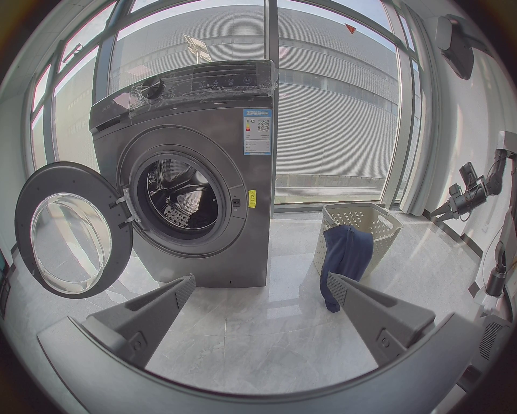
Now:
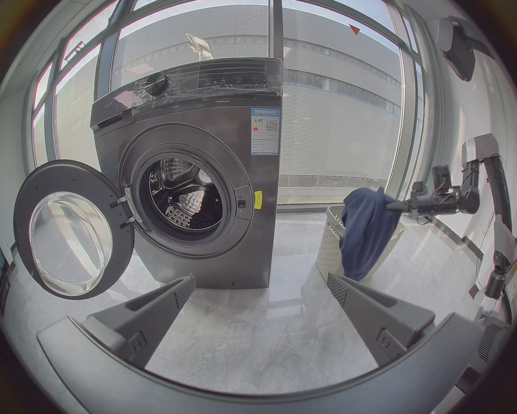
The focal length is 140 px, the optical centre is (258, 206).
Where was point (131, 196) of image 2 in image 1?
[129, 196]
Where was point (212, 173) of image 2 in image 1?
[207, 173]
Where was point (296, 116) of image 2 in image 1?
[295, 115]
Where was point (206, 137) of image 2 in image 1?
[200, 139]
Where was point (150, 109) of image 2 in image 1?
[147, 111]
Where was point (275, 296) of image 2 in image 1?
[273, 295]
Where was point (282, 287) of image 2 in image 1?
[279, 286]
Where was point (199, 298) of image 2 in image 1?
[197, 297]
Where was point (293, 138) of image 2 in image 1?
[293, 137]
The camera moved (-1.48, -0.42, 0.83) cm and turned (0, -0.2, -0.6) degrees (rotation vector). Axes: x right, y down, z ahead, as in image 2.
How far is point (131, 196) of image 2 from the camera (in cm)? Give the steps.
Match in image 1: (129, 196)
Lens distortion: too large to triangulate
Depth by eye ≈ 36.0 cm
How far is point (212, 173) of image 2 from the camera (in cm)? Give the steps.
Match in image 1: (207, 173)
Lens distortion: small
Corrected for the turn = (207, 173) rotated by (0, 0.2, 0.6) degrees = (208, 173)
Shift in x = 208 − 212 = -4 px, too small to triangulate
Depth by eye ≈ 34.4 cm
